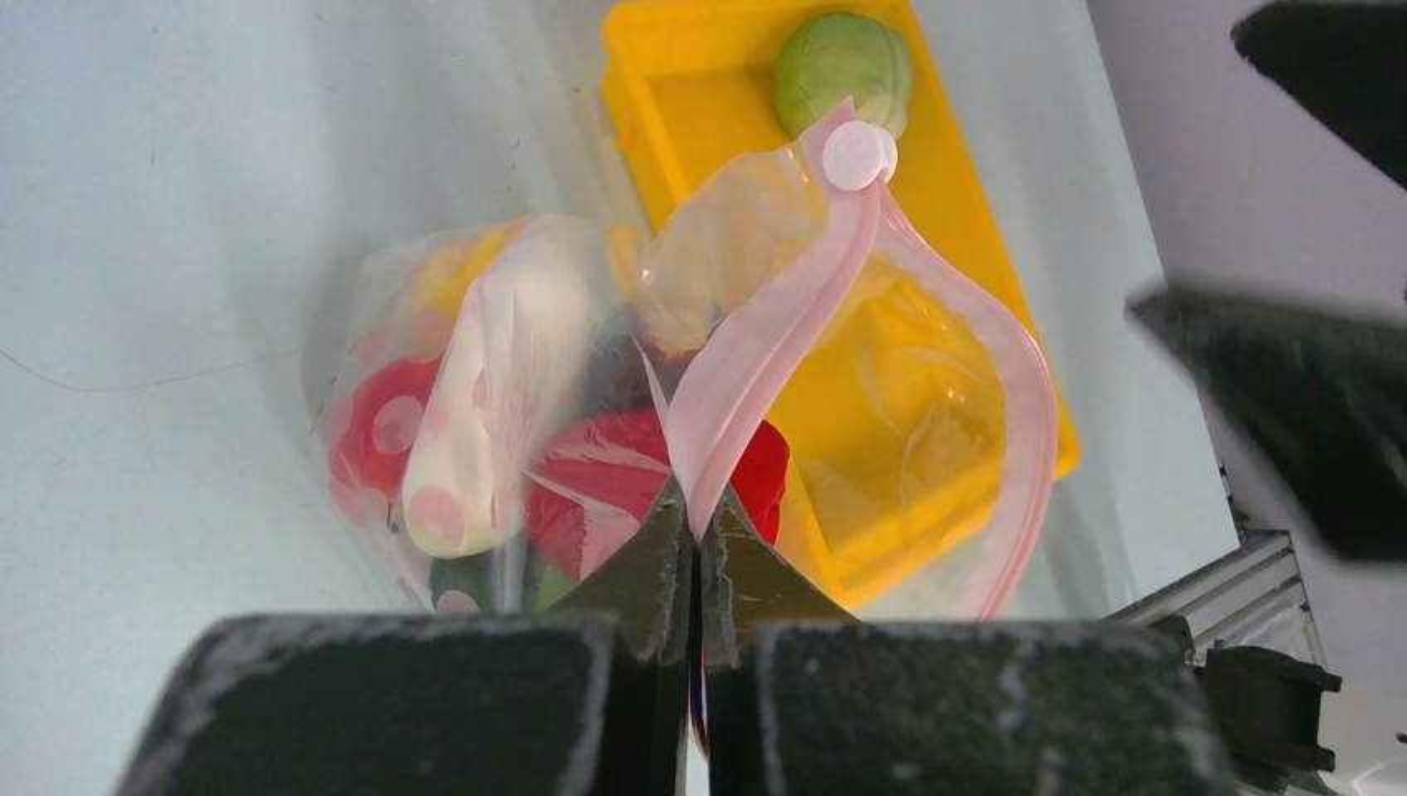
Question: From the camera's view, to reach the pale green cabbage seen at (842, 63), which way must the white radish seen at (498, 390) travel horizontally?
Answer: Right

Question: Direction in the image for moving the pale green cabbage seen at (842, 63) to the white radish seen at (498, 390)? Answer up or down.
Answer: Down

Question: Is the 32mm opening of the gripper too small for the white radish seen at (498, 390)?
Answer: Yes

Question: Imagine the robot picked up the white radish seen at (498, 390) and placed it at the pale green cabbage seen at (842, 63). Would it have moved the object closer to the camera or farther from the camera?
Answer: Farther

